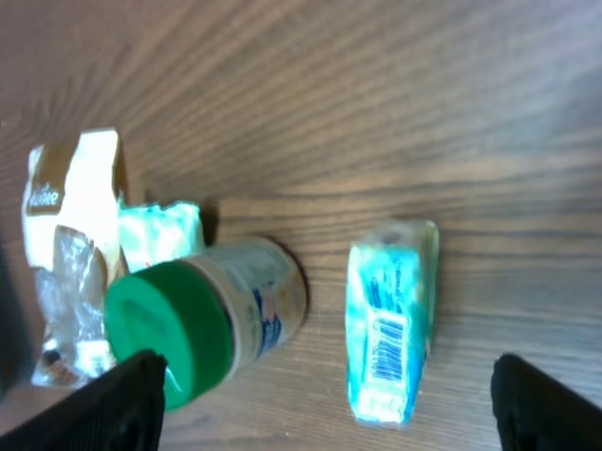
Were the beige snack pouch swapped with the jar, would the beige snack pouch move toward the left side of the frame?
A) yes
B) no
B
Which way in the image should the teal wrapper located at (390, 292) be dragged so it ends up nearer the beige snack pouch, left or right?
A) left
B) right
A
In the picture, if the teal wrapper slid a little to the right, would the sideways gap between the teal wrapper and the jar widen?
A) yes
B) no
A
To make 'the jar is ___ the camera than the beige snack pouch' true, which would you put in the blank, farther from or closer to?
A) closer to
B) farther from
A
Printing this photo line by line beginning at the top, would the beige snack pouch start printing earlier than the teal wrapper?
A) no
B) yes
B
